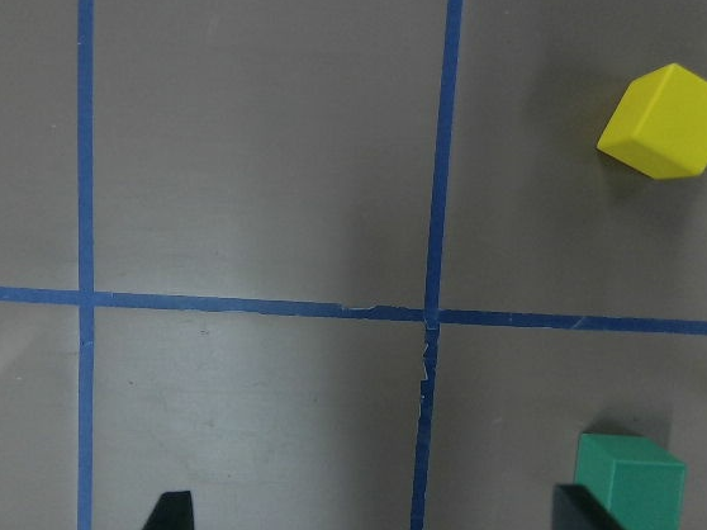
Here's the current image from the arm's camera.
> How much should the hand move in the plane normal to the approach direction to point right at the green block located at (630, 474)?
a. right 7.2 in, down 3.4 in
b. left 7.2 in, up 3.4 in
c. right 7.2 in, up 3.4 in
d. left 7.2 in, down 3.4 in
a.
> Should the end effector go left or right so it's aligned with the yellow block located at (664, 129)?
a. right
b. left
a.
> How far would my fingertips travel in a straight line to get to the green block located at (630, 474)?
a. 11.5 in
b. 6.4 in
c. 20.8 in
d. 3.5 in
a.
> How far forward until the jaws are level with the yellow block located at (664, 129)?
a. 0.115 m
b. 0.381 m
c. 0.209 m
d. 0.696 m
c.
